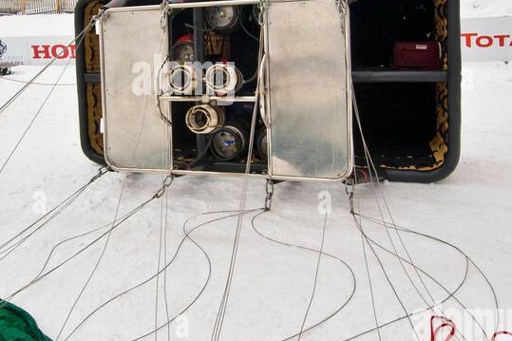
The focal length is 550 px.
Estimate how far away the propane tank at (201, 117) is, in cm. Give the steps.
Endpoints: (184, 119), (224, 119)
True size ≈ 35.9 cm
Apparent size = 224 − 184 = 40 px
Distance from the camera = focal length × true size / apparent size = 550 × 35.9 / 40 = 493.6 cm
